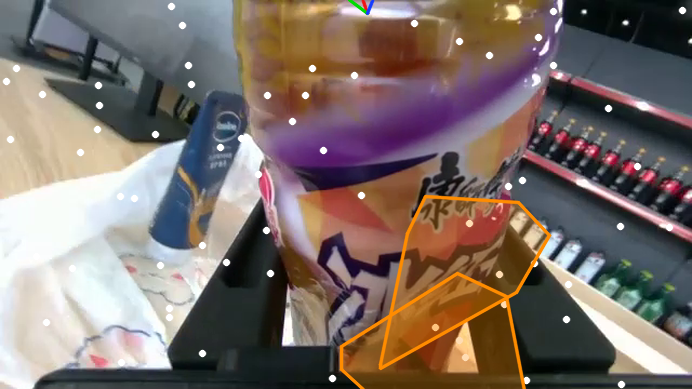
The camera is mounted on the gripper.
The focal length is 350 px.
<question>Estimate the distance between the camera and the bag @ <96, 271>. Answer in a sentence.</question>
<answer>It's 318 mm away.</answer>
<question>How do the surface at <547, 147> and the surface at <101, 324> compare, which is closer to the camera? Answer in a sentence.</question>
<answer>The closer one is the surface at <101, 324>.</answer>
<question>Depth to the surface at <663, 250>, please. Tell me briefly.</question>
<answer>Roughly 1513 mm from the viewpoint.</answer>
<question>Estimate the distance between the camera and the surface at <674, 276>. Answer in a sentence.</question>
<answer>The camera is 1466 mm from the surface at <674, 276>.</answer>
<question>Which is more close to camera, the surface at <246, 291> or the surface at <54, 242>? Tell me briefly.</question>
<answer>The surface at <246, 291>, by the look of it.</answer>
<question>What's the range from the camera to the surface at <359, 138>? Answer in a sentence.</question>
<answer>It's roughly 60 mm from the lens.</answer>
